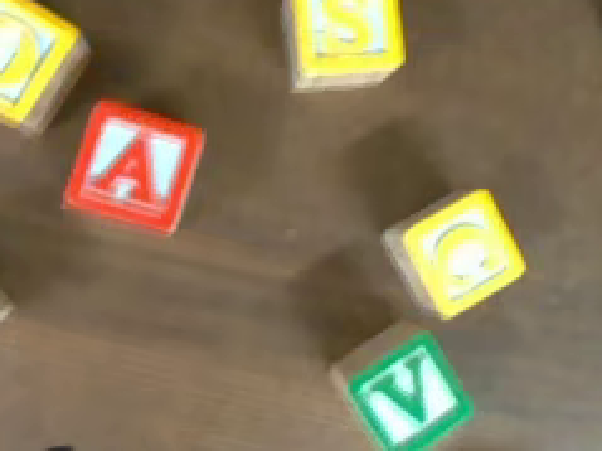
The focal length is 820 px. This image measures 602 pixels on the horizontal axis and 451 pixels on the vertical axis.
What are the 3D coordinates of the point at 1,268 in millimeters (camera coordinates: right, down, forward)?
(-88, 13, 262)

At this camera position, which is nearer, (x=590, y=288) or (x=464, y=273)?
(x=464, y=273)

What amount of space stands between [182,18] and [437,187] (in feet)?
0.328

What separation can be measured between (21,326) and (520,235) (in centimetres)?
16.3

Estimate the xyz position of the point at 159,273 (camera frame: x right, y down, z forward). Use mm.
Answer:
(-43, 15, 267)

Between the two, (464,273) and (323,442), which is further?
(323,442)

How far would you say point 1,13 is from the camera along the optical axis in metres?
0.233

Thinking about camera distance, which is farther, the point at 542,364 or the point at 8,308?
the point at 542,364

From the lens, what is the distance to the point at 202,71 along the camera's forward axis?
0.269 meters

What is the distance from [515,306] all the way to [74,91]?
0.526 ft

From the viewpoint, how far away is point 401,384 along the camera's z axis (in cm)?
24.4

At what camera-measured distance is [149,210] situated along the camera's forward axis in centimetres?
23.6

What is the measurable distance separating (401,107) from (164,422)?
127 millimetres

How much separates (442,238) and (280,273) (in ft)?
0.183

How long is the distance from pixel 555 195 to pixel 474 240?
0.053 metres

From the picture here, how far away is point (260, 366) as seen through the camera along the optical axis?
27.0cm

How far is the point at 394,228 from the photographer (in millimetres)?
265

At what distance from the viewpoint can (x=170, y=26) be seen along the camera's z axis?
10.56 inches

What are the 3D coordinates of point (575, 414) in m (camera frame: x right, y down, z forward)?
(0.098, 0.067, 0.282)

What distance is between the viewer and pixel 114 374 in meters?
0.265

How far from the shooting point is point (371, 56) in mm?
244
